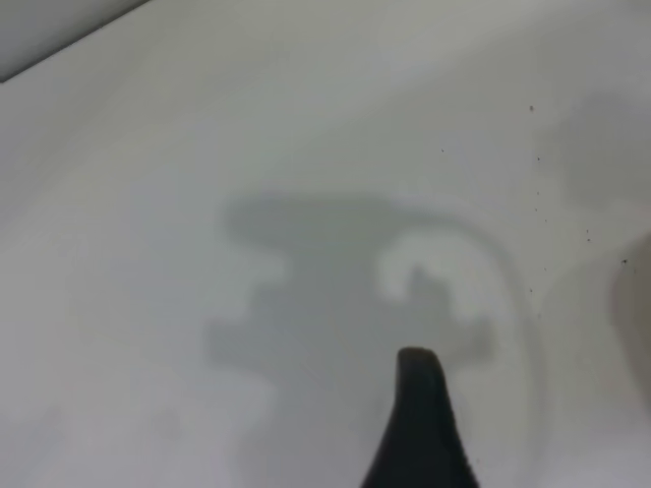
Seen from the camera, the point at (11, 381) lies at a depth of 0.374 m.
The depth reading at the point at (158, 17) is 0.377 m.
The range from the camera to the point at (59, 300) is 0.374 m.
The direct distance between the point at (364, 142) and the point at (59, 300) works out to 0.205 m.
